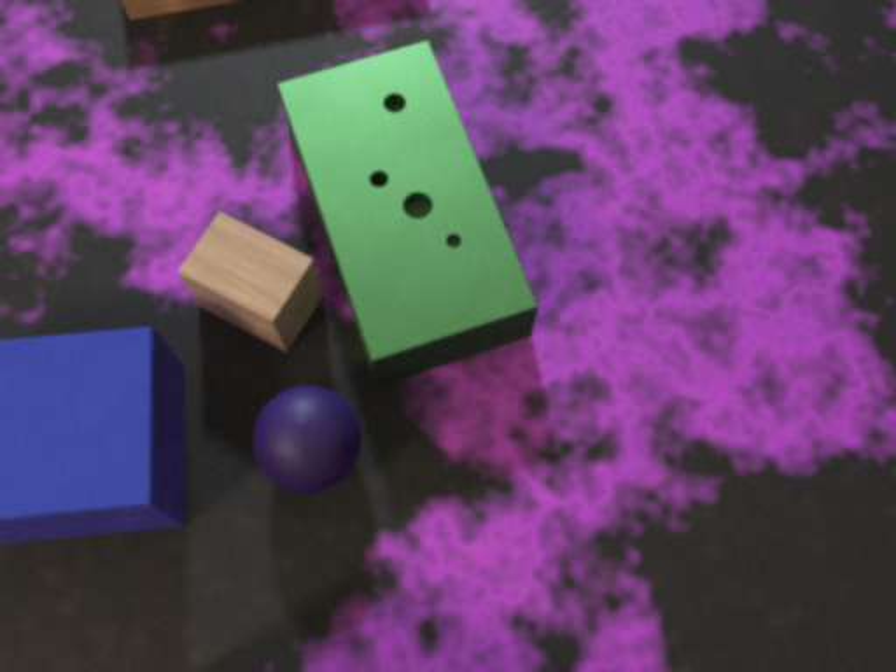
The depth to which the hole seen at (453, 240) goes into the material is 0.005 metres.
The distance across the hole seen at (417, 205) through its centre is 0.012 metres.
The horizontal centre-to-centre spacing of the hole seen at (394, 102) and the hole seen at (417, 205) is 0.048 metres.
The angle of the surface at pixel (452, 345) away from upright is 0 degrees.
